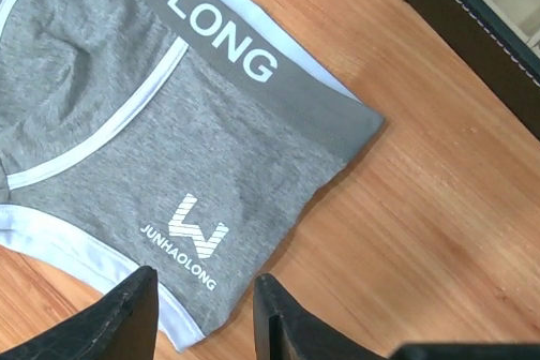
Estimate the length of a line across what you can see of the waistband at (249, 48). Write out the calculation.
Physical size: about 4.1 cm
Opposite edges: (225, 76), (273, 22)
Size in pixels = sqrt((273 - 225)^2 + (76 - 22)^2) = 72 px
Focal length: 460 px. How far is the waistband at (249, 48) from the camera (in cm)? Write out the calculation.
Distance = focal length * physical size / size in pixels = 460 * 4.1 / 72 = 26.2 cm
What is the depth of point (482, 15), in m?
0.20
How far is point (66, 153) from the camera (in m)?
0.29
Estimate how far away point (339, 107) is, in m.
0.26
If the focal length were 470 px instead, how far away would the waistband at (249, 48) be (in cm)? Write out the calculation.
Distance = focal length * physical size / size in pixels = 470 * 4.1 / 72 = 26.8 cm
